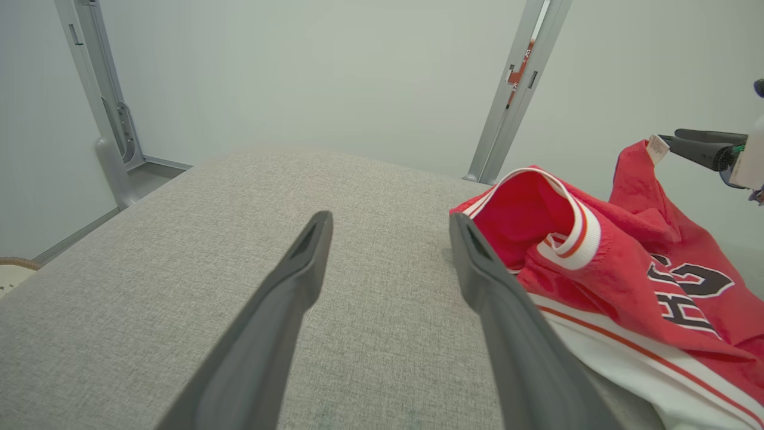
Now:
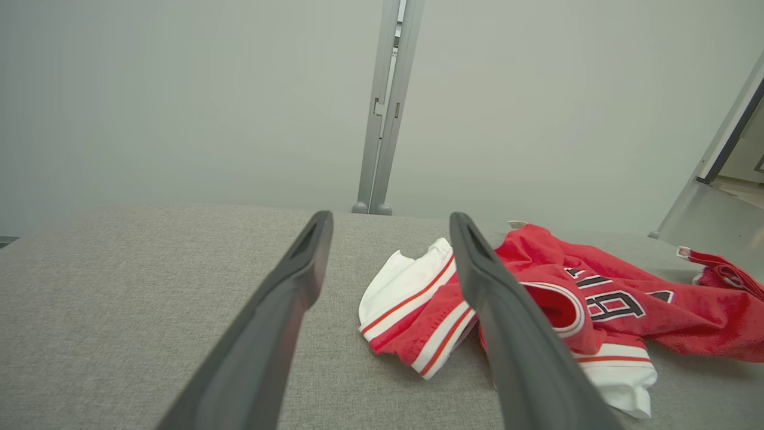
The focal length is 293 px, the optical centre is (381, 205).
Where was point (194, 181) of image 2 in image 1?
[322, 134]
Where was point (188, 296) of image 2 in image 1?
[346, 228]
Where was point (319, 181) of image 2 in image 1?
[433, 146]
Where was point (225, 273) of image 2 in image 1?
[374, 215]
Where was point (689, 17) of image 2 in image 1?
out of view
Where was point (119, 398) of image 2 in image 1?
hidden
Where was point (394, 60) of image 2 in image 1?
[541, 21]
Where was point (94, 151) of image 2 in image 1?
[246, 98]
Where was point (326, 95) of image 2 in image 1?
[458, 57]
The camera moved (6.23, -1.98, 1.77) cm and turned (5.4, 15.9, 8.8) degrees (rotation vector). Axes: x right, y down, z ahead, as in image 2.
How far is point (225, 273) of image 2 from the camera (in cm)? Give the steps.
Same point in image 1: (374, 215)
Lens distortion: small
Without the rotation = (374, 215) rotated by (-5.4, -15.9, -8.8) degrees = (294, 252)
Shift in x = 294 - 225 = 69 px
Pixels from centre = 294 - 381 = -87 px
Depth = (focal length * move right - pixels from centre * move ahead) / shift = (293 * 6.23 - (-87) * 1.77) / 69 = (1825.39 - (-153.99)) / 69 = 1979.38 / 69 = 28.7 cm
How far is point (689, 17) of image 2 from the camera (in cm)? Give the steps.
Same point in image 1: out of view, so can't triangulate
Depth: about 66.0 cm
